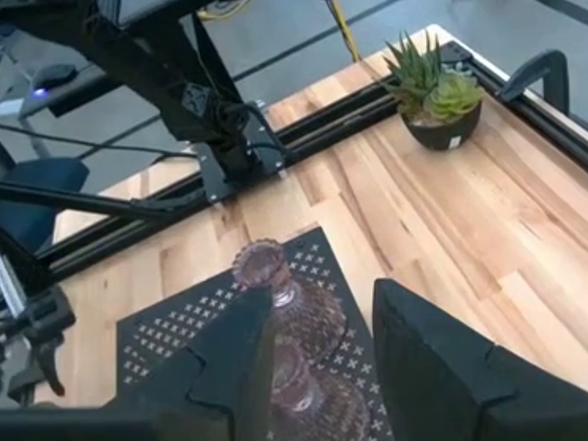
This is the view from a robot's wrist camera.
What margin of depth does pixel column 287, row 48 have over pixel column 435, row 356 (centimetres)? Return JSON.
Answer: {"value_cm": 282.1}
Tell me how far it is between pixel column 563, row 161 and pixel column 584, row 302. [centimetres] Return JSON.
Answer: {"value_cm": 19.2}
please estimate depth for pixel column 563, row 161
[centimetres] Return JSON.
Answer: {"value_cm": 60.5}
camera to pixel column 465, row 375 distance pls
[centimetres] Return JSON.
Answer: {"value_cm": 6.7}
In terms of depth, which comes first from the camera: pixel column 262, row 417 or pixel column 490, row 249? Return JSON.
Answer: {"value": "pixel column 262, row 417"}
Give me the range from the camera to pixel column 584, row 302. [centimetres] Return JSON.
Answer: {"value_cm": 48.7}
